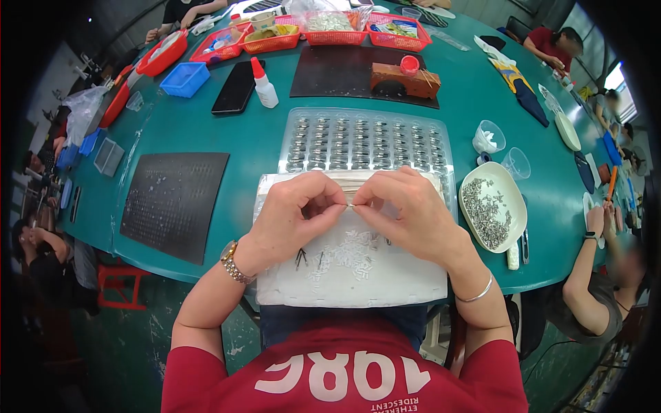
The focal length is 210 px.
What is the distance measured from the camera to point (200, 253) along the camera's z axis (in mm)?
297

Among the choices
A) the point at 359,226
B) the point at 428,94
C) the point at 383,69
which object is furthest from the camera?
the point at 428,94

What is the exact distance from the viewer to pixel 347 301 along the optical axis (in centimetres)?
25.2

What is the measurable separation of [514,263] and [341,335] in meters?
0.332

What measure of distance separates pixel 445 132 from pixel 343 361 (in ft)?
1.274

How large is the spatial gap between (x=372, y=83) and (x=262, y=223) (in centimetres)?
33.4

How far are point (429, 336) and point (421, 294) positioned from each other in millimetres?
786

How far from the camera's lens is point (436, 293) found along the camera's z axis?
0.248 m

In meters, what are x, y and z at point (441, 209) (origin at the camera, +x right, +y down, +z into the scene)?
(0.110, -0.014, 0.199)

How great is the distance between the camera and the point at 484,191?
30.8 centimetres

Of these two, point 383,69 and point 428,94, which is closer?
point 383,69

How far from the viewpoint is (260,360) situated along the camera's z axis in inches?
10.00

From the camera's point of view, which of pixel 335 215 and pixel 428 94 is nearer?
pixel 335 215

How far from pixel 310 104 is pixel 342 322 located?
0.412 m

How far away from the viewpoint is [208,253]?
0.984 ft

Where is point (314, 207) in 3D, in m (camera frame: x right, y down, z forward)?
(-0.025, -0.018, 0.264)

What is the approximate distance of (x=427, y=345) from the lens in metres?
0.830

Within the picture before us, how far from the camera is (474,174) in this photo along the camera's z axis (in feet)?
1.012

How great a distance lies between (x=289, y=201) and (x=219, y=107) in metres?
0.322

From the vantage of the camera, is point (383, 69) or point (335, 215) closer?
point (335, 215)

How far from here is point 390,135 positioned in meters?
0.303

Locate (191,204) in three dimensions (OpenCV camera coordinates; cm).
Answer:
(-25.5, -3.2, 31.3)

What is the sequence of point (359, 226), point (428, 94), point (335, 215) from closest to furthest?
1. point (335, 215)
2. point (359, 226)
3. point (428, 94)
